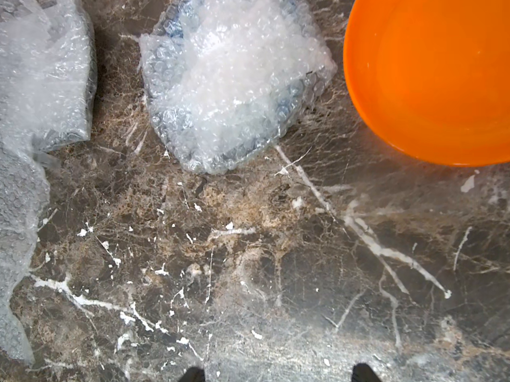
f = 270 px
Query: Is the straight-line distance between the gripper's fingertips and the orange plate at x=481, y=71 at most 11cm?
Options: No | Yes
Result: No
Query: In image coordinates, is the bubble wrap at x=240, y=66 located right or left of the orange plate at x=481, y=71?
Options: right | left
Result: left
Query: Should the gripper go up or down in the frame to approach the bubble wrap at x=240, y=66?
Options: up | down
Result: up
Query: Would the fingertips move past the bubble wrap at x=240, y=66 with the gripper advancing 30cm?
Options: No | Yes
Result: Yes
